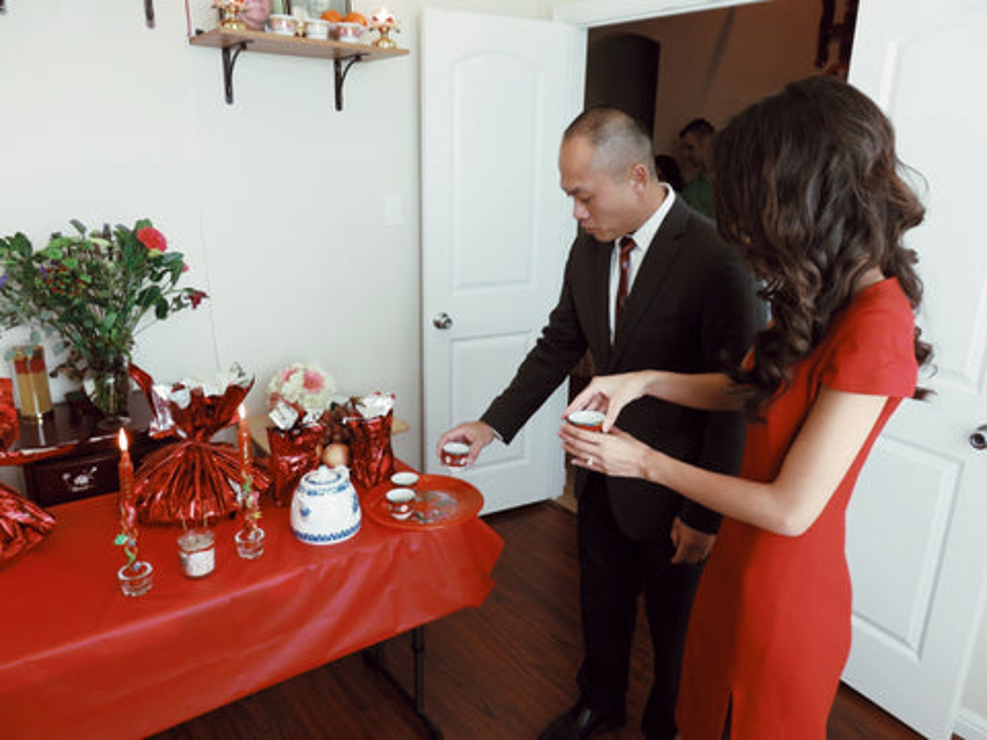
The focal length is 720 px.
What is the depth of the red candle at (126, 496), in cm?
141.6
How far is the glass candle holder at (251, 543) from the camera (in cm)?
151.4
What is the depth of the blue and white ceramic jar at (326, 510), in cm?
154.8
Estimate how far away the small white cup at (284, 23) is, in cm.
237.3
